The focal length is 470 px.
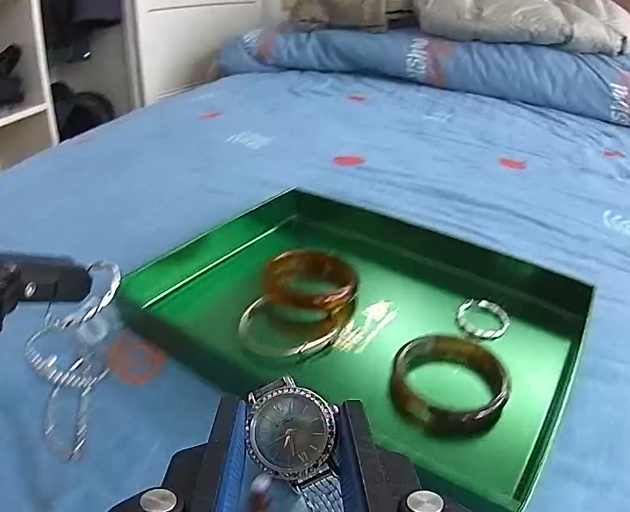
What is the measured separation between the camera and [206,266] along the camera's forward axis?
1.279 feet

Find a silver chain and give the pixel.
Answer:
(66, 394)

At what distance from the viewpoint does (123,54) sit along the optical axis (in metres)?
1.411

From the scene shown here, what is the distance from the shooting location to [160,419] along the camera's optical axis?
25.6 centimetres

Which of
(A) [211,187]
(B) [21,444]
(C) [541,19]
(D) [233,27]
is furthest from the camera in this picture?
(D) [233,27]

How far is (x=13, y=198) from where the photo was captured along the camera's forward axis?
578mm

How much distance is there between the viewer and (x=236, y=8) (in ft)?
5.663

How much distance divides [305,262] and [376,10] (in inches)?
41.66

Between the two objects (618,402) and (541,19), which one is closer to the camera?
(618,402)

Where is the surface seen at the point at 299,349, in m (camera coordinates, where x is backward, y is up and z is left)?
(-0.300, -0.060, 0.010)

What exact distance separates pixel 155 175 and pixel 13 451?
43.7cm

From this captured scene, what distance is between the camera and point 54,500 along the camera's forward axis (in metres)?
0.204

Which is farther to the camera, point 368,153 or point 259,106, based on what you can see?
point 259,106

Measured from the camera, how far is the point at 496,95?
3.552 ft

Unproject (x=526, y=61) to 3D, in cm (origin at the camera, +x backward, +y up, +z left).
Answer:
(-103.8, 49.6, -53.5)

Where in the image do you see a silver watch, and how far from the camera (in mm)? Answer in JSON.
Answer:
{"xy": [288, 433], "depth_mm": 108}

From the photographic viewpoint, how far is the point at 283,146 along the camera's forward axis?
2.248 ft

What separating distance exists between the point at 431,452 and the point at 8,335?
0.322 m

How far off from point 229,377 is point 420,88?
1061 millimetres
